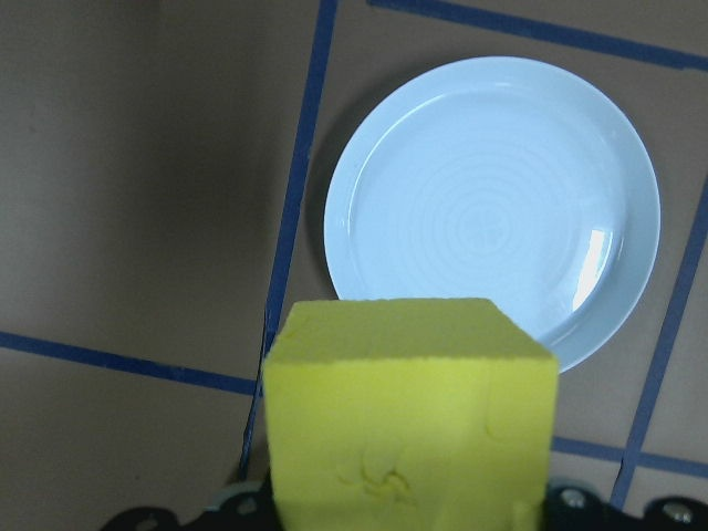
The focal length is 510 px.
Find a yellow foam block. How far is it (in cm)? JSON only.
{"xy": [409, 408], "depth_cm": 10.5}
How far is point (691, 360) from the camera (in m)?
0.319
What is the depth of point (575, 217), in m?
0.303
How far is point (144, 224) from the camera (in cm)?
30.7
